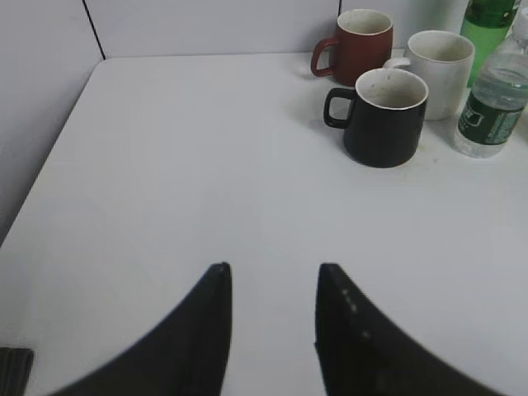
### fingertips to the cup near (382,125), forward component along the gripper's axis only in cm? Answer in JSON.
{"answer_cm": 34}

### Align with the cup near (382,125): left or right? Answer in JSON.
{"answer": "right"}

